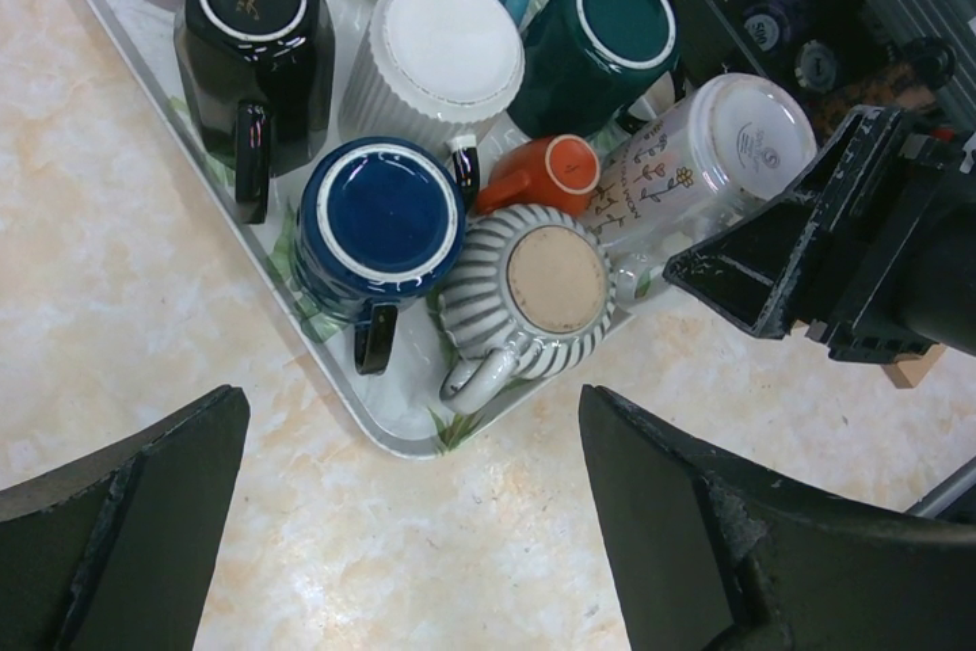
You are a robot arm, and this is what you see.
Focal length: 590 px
- Cropping in from just one edge, from which edge, top or bottom, would the navy mug at 378,240 survive longer than the dark green mug at 598,41?
= top
- Is the statement 'the black mug at 251,44 is to the right of the gripper, as the camera sees it' false or true?
= false
- If the dark green mug at 598,41 is nudged a bit to the right in the camera view, does the horizontal gap between it and the white ribbed mug at 438,64 shrink?
= no
- The black mug at 251,44 would end up on which side, right or left, if the picture were turned through 180°?
= right
